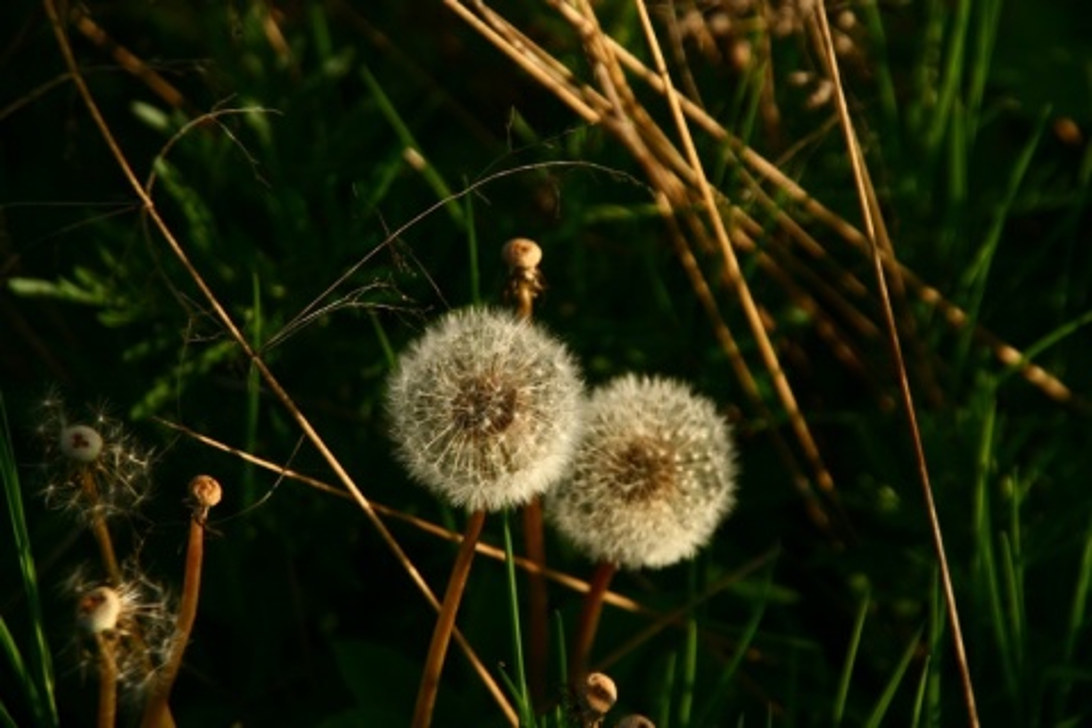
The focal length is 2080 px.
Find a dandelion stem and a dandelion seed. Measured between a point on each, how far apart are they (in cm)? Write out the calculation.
Dandelion stem: pixel (531, 513), depth ≈ 49.2 cm
Dandelion seed: pixel (485, 410), depth ≈ 45.2 cm
Gap across the image ≈ 2.7 cm
Depth gap = 49.2 - 45.2 = 4.0 cm
Distance = √(gap across the image² + depth gap²) = √(2.7² + 4.0²) = 4.8 cm
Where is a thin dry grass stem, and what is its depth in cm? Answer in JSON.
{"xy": [424, 526], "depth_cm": 49.5}
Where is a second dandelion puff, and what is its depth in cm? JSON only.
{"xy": [647, 474], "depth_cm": 49.2}
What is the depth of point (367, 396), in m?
0.579
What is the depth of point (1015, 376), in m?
0.615
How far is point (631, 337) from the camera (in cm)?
59.3
